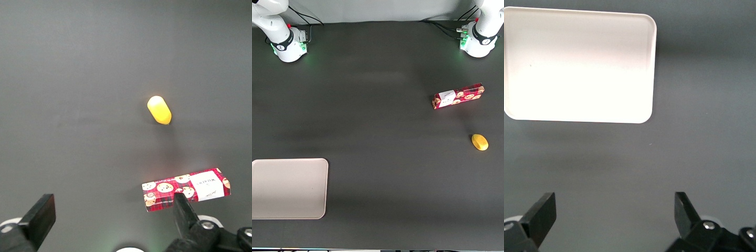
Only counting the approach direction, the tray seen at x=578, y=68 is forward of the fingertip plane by 14.4 inches.
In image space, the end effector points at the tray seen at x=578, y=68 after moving up.
